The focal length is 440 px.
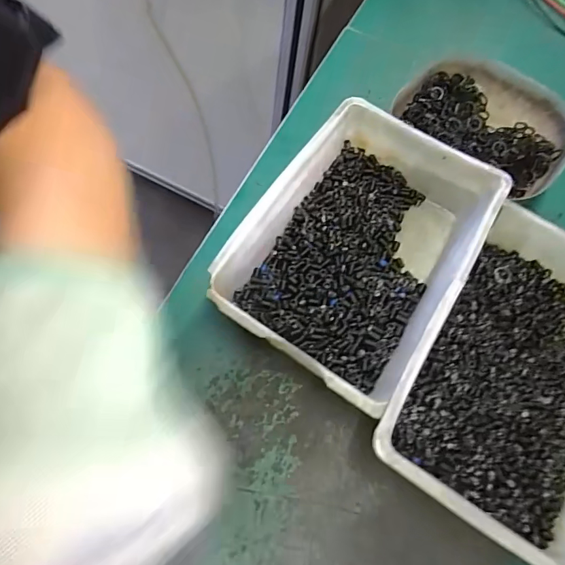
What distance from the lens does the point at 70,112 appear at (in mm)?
250

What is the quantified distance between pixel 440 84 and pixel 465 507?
352mm

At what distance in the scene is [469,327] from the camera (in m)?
0.305

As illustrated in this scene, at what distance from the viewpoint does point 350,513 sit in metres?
0.274

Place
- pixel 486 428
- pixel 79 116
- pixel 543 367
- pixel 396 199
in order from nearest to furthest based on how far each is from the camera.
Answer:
pixel 79 116
pixel 486 428
pixel 543 367
pixel 396 199

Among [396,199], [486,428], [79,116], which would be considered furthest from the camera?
[396,199]

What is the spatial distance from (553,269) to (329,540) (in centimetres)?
24.5

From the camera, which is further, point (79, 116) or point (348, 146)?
point (348, 146)

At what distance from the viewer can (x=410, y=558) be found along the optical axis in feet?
0.866

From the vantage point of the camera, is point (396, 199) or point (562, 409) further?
point (396, 199)

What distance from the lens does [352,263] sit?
0.331 metres

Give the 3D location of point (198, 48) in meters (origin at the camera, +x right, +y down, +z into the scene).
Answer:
(-0.139, -0.386, 0.728)

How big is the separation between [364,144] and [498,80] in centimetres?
15.9

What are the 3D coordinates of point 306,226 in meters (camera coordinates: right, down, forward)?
(0.018, -0.043, 0.337)

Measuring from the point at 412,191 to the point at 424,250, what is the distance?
52 mm

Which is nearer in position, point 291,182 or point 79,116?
point 79,116

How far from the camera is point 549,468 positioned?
277mm

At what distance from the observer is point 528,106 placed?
15.94 inches

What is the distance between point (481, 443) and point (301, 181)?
21.4 cm

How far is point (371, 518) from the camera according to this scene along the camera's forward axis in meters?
0.273

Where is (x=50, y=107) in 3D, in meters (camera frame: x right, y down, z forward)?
(-0.127, -0.096, 0.241)

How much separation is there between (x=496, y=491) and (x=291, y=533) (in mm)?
126

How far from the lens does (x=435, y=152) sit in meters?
0.332
